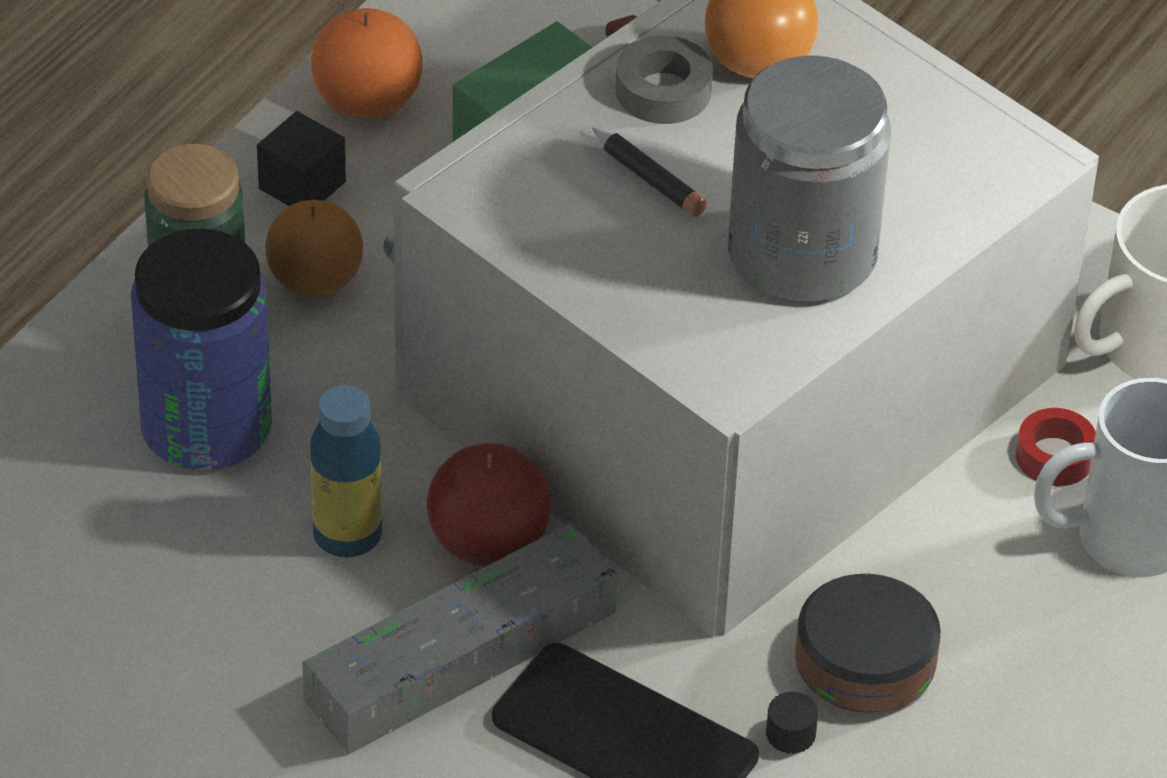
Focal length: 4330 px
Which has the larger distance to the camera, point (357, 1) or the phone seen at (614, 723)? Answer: point (357, 1)
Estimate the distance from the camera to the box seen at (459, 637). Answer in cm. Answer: 255
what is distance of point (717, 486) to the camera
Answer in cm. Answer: 251
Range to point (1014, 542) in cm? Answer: 266
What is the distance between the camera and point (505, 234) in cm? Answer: 258
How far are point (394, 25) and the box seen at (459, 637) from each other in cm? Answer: 50
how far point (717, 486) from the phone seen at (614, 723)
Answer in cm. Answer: 16
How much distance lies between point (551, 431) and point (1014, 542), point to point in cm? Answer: 30
